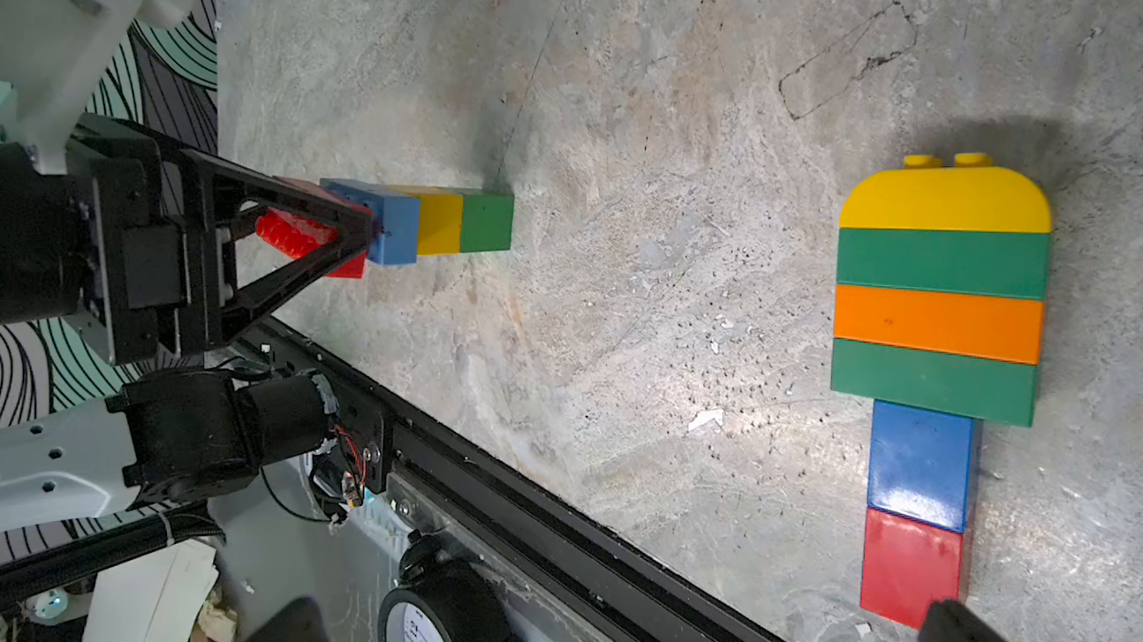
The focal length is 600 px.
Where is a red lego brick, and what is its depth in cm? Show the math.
Location: (914, 556)
Opposite edges: (908, 625), (916, 522)
Apparent size = √((916 − 908)² + (625 − 522)²) = 103 px
Actual size ≈ 3.6 cm
Depth = focal length × actual size ÷ apparent size = 600 × 3.6 ÷ 103 = 21.0 cm
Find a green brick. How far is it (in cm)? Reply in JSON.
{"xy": [949, 383], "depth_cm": 20.1}
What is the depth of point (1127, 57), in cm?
19.0
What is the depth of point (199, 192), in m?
0.21
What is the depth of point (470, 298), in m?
0.40
